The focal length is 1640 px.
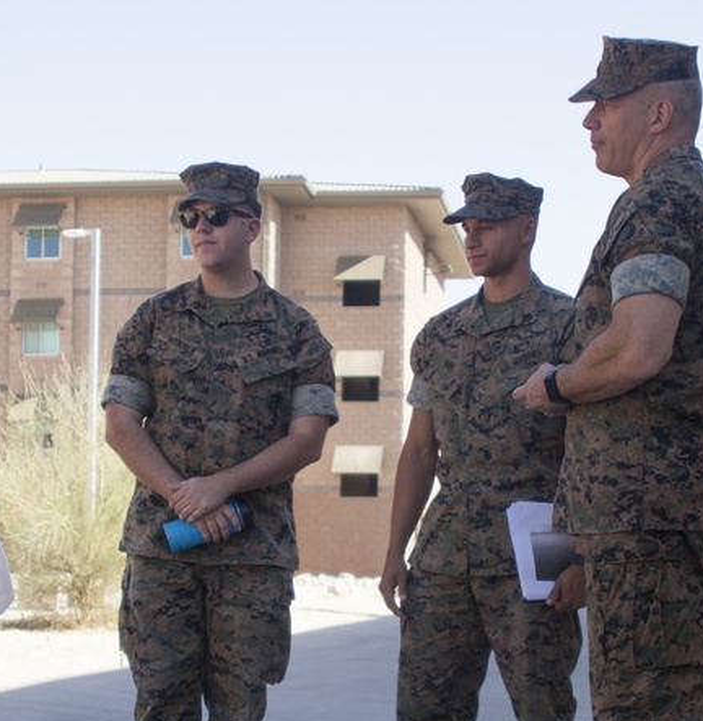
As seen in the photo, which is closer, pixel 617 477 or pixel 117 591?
pixel 617 477

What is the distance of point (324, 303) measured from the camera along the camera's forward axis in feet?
137

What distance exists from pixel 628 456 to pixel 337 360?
38918 mm

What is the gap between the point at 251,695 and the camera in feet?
14.8

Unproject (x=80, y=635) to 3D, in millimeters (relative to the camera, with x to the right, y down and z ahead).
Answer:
(-2778, 2813, 16628)

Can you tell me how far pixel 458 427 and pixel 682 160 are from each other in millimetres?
1076

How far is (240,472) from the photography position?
15.0 feet

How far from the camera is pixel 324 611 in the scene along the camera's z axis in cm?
2228

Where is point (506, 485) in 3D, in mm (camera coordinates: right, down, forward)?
(408, 329, 4290)

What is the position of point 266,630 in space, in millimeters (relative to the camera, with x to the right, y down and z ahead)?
(-241, 761, 4575)

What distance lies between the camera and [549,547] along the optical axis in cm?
394

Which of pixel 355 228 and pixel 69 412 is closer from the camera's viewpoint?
pixel 69 412

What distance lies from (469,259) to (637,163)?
878 millimetres

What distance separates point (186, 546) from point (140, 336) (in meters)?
0.68

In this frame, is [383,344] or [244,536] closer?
[244,536]

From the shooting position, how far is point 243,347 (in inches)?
189

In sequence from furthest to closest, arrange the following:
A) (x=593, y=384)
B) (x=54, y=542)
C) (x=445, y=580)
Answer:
(x=54, y=542) > (x=445, y=580) > (x=593, y=384)

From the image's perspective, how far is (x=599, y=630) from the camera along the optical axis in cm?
344

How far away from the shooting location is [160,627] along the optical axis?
14.8ft

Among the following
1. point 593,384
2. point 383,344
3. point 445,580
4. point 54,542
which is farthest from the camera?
point 383,344

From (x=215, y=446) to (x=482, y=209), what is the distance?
39.9 inches

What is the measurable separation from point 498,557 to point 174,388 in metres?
1.15

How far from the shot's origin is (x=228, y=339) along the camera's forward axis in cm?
480
